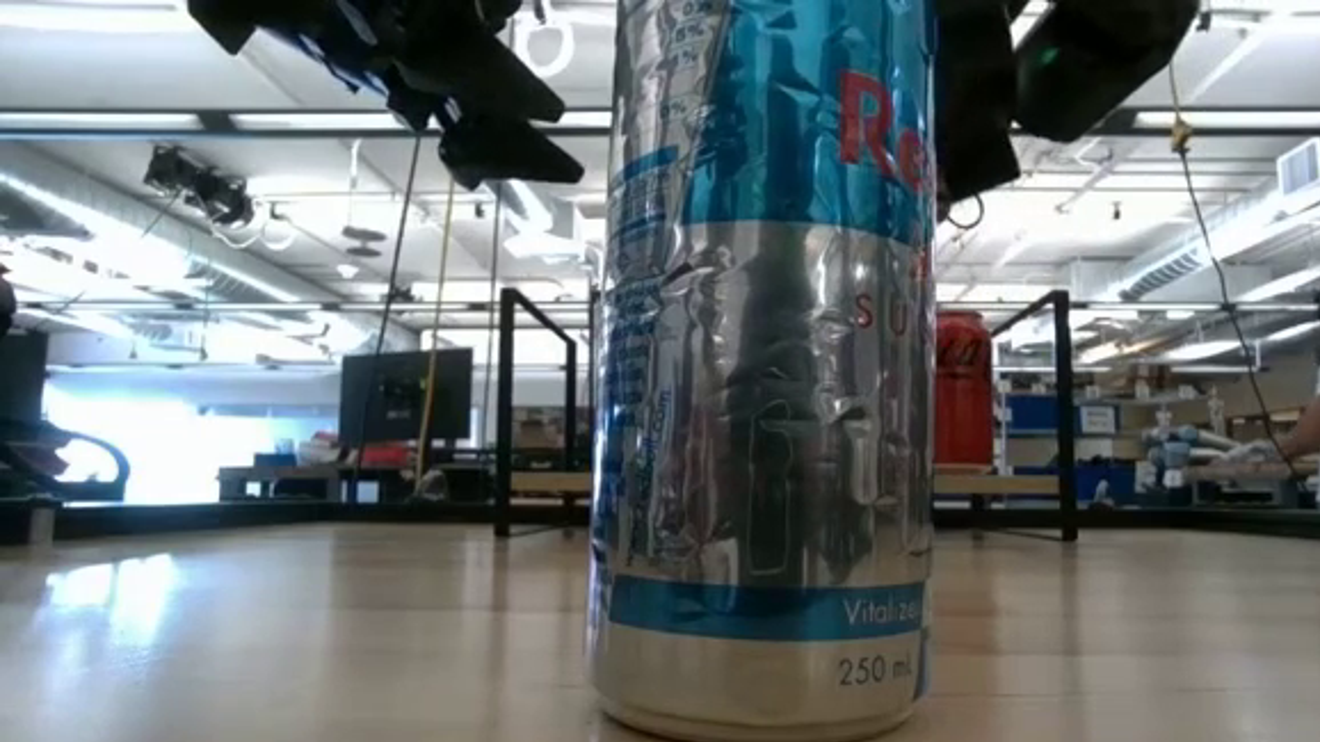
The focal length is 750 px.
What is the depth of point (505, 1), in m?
0.447
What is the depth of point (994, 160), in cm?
35.1
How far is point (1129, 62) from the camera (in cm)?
32.8
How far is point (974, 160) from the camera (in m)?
0.355
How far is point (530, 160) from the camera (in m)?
0.453
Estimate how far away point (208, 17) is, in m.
0.406
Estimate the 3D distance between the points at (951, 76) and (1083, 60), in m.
0.095
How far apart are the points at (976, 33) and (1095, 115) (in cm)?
13.2
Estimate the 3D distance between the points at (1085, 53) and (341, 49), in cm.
37.7
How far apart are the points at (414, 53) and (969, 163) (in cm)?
27.1
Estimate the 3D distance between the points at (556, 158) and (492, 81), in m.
0.080
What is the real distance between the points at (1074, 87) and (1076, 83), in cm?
0.3
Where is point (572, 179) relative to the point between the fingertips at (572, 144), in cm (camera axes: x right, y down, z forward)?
-0.7, 1.0, 3.1
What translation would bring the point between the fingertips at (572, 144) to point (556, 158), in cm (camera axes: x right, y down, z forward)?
-1.7, -0.3, 3.2
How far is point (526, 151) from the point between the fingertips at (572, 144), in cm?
5.0
